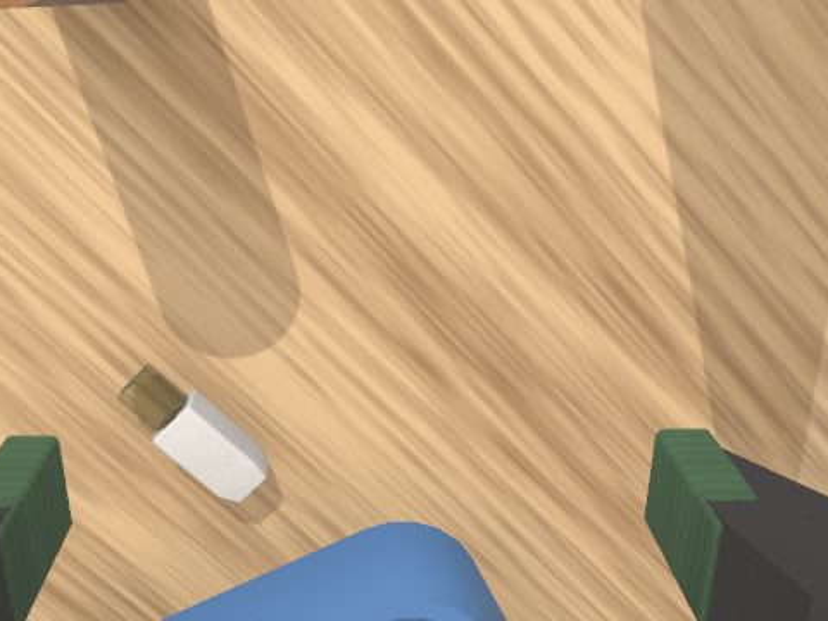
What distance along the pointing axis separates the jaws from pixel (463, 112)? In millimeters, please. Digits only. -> 100
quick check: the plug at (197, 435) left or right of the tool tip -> left
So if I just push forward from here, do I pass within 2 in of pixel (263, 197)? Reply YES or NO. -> YES
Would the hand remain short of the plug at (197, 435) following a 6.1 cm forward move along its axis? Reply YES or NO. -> YES
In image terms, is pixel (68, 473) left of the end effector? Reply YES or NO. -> YES
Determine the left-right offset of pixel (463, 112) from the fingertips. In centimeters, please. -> right by 2.8
